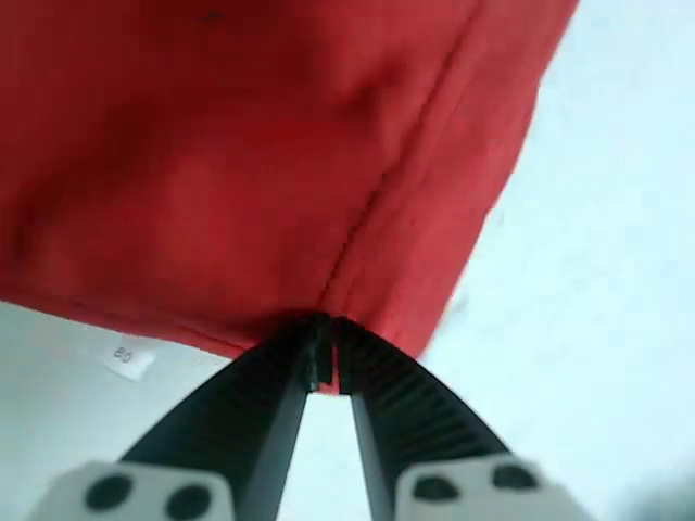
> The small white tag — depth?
14.7 centimetres.
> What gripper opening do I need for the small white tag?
1.1 centimetres.
